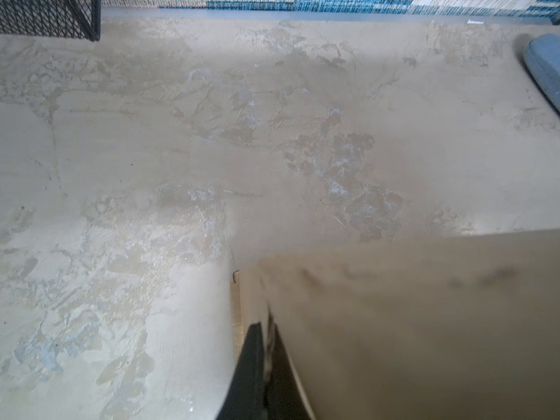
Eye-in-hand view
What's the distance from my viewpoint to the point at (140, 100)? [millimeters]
~260 millimeters
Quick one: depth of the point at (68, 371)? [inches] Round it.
~8 inches
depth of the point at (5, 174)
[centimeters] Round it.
~21 centimeters
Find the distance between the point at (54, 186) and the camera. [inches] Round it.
~9 inches
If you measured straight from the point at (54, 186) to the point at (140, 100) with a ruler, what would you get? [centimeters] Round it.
~12 centimeters
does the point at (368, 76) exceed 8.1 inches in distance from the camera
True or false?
True
